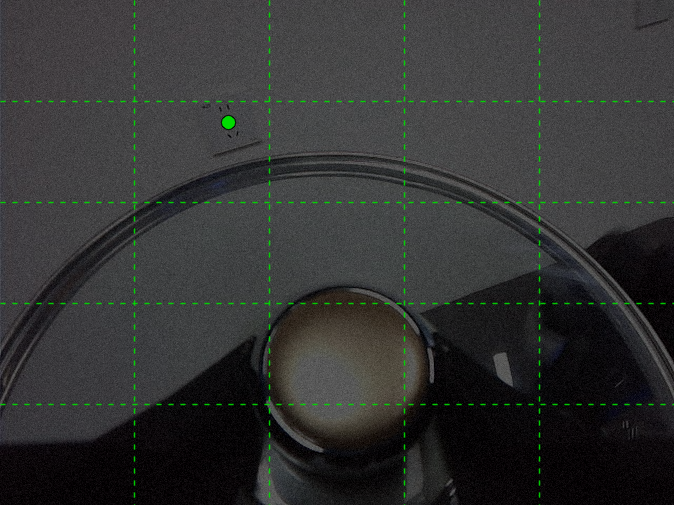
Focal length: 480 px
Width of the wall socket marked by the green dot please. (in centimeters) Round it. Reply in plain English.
Around 8 centimetres, I'd say.
